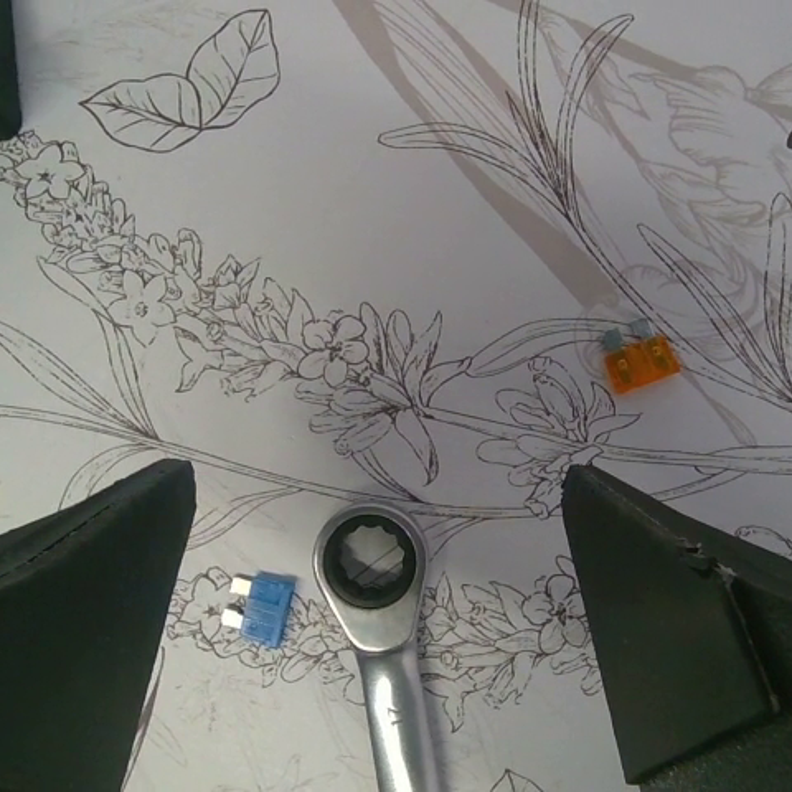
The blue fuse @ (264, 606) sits 2.6 inches from the gripper's fingertips.
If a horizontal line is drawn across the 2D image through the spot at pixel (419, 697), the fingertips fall above it.
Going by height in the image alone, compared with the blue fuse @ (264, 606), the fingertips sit higher.
